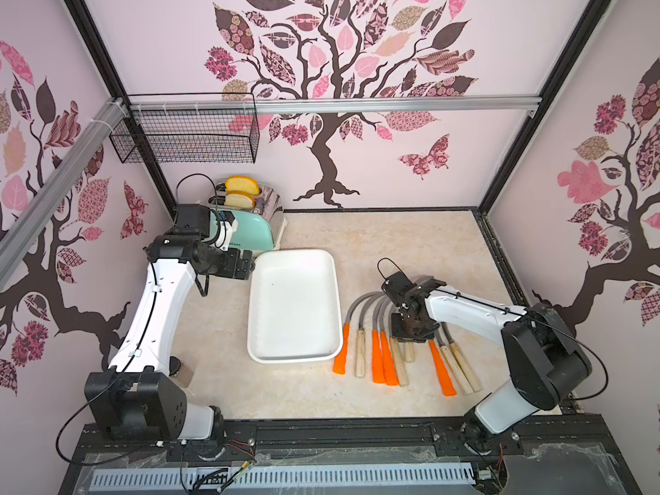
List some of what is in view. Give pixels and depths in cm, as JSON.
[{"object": "black base frame", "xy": [564, 451], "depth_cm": 73.9}, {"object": "small glass spice jar", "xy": [177, 370], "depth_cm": 77.4}, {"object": "white plastic storage tray", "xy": [294, 316], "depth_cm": 94.1}, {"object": "mint green toaster", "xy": [254, 232], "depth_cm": 100.3}, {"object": "black wire basket", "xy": [172, 142], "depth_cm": 107.8}]
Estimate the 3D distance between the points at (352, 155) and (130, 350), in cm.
89.1
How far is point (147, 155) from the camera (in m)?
1.042
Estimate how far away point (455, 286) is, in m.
1.030
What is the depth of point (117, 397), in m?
0.451
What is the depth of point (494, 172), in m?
1.164
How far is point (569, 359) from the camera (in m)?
0.471
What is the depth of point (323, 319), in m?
0.947
